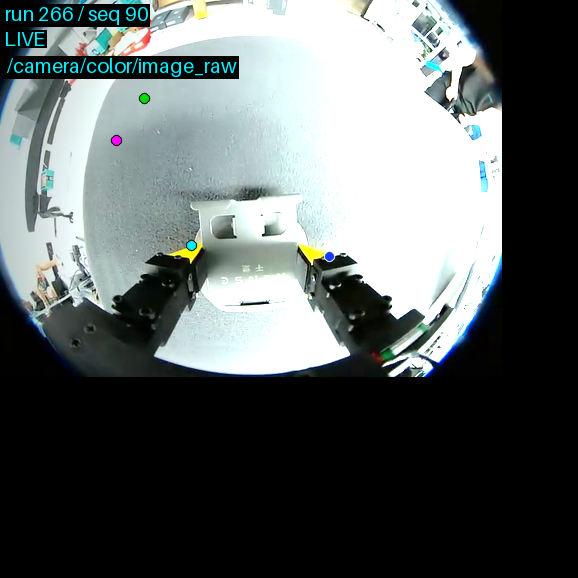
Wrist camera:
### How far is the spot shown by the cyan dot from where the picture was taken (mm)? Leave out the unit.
108

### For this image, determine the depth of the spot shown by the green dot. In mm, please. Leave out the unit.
118

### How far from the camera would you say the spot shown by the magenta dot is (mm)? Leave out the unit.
114

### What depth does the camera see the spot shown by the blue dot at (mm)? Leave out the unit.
76

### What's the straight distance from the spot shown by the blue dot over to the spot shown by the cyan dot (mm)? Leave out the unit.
92

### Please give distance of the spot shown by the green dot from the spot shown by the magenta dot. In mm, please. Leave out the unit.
48

